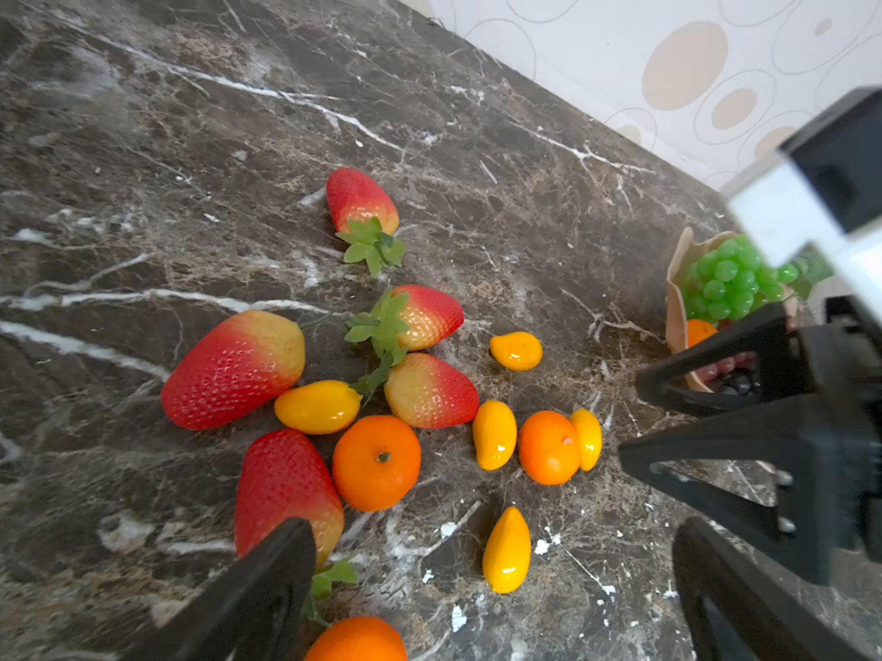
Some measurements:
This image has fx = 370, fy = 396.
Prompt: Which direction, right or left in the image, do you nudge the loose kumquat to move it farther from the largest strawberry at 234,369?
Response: right

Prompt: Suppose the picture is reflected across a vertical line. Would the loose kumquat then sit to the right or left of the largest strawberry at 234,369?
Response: left

